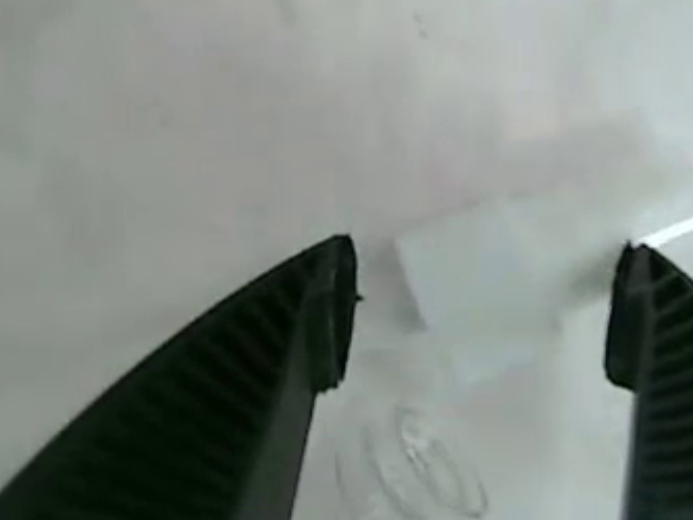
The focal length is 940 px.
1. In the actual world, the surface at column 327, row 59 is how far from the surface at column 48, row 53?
My estimate is 4.6 centimeters.
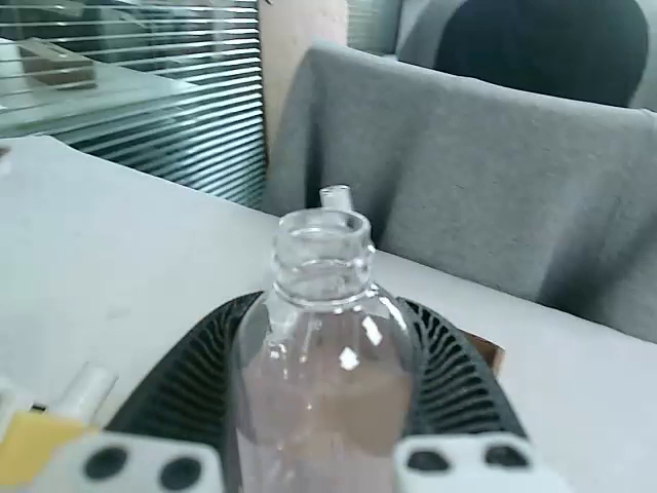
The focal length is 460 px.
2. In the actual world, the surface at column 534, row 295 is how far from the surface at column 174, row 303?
My estimate is 35.1 centimeters.
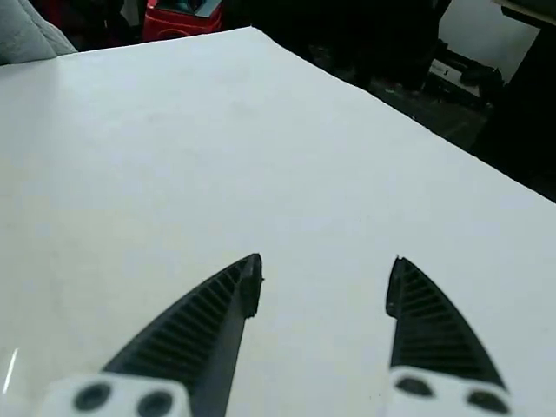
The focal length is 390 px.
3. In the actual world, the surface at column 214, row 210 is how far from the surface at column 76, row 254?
My estimate is 9.1 centimeters.
